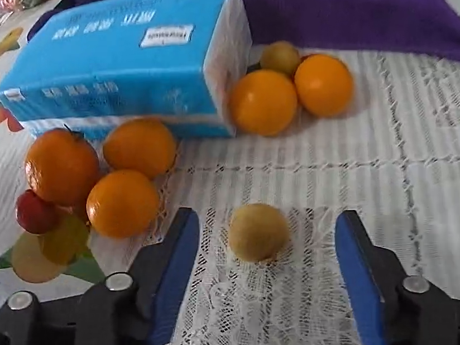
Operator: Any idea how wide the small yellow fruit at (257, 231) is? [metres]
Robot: 0.026m
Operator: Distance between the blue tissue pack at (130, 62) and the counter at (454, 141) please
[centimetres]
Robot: 17.2cm
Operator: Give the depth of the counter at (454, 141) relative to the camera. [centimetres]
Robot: 16.6cm
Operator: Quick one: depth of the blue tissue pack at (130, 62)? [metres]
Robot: 0.158m
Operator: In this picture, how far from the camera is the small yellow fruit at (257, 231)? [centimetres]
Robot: 13.4cm
